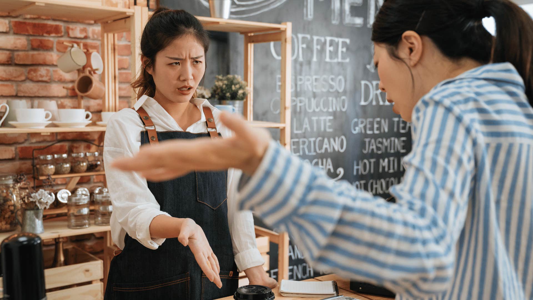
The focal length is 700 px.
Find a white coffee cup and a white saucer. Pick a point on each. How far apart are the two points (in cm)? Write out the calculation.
White coffee cup: at (32, 115), depth ≈ 233.5 cm
White saucer: at (30, 124), depth ≈ 233.4 cm
Difference across the image ≈ 3.1 cm
Depth difference = 233.5 - 233.4 = 0.1 cm
Distance = sqrt(difference across the image^2 + depth difference^2) = sqrt(3.1^2 + 0.1^2) = 3.1 cm
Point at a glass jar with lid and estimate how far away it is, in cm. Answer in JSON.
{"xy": [78, 211], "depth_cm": 246.3}
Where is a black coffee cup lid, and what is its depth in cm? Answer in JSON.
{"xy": [253, 293], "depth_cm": 172.0}
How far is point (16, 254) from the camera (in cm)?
126.7
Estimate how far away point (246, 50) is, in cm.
310.0
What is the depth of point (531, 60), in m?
1.264
